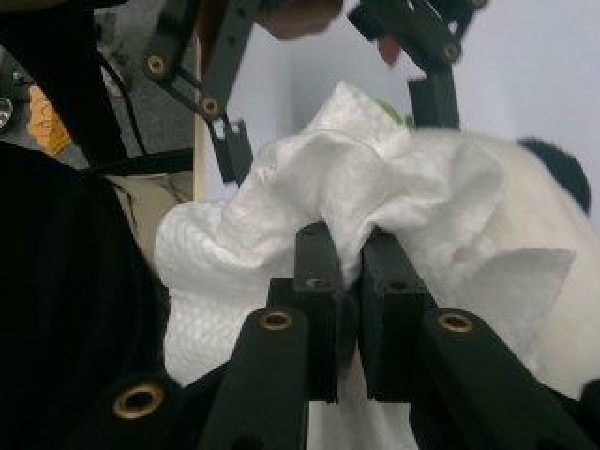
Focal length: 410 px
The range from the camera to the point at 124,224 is 37.7 cm.
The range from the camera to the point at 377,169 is 9.4 cm.
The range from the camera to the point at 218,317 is 10.0 cm.
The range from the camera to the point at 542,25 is 33.6 cm.
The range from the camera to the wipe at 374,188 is 9.5 cm.
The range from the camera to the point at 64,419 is 29.4 cm.
